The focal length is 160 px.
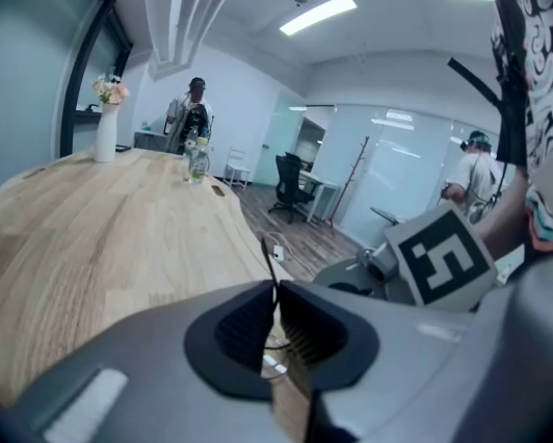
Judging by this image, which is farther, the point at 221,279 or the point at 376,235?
the point at 376,235

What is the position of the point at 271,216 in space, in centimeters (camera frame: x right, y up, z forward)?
(-7.7, 7.8, 261.0)

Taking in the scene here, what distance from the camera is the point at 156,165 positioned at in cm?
60.6

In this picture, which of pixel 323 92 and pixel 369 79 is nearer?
pixel 369 79

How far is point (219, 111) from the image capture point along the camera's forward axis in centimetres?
265.0

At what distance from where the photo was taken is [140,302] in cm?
14.6

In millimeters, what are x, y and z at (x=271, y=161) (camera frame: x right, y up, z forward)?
(-122, 1590, 3971)

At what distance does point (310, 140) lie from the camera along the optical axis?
388.0 centimetres

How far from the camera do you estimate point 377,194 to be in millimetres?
2446

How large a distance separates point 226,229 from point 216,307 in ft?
1.004

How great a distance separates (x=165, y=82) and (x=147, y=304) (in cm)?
358.4

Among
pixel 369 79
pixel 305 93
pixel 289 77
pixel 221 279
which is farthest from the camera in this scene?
pixel 305 93

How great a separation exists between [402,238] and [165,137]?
3068 mm

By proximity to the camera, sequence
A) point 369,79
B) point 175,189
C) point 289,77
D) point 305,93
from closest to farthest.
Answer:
point 175,189, point 369,79, point 289,77, point 305,93

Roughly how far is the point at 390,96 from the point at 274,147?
112.21 inches

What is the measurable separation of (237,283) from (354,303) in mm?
201

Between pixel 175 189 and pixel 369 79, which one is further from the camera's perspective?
pixel 369 79

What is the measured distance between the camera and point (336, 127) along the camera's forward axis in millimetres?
2963

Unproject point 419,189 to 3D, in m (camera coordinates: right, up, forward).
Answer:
(2.255, 0.445, 1.944)

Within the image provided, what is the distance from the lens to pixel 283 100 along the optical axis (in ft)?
10.675

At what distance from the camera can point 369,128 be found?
2.428 metres

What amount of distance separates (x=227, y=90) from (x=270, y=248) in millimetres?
3183

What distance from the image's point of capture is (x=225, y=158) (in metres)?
3.240
